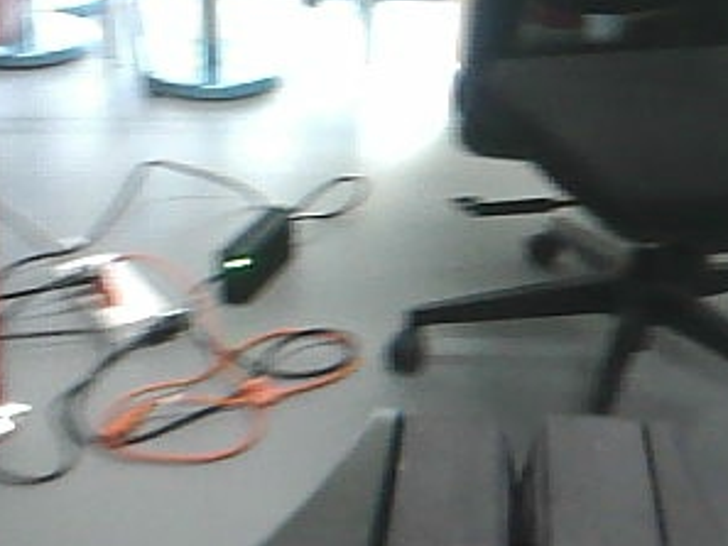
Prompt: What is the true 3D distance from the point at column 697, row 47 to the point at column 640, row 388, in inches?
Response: The distance is about 19.9 in.

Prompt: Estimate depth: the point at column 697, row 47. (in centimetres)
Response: I'd say 172.6 cm.

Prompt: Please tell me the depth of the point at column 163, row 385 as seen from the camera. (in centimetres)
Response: That's 166.1 cm.

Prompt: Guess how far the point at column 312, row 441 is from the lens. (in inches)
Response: About 61.9 in.

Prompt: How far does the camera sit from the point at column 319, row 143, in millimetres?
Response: About 2365 mm from the camera.

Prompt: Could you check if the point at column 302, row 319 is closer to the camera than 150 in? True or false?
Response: True

